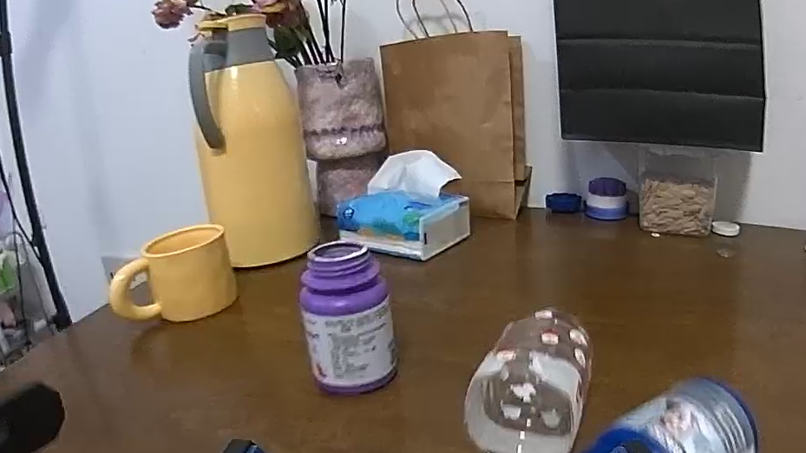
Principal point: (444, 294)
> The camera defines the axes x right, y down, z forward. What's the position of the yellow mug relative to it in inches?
[-9.7, -1.3, 19.1]
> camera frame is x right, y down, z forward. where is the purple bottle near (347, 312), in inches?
[-2.3, 0.3, 13.6]
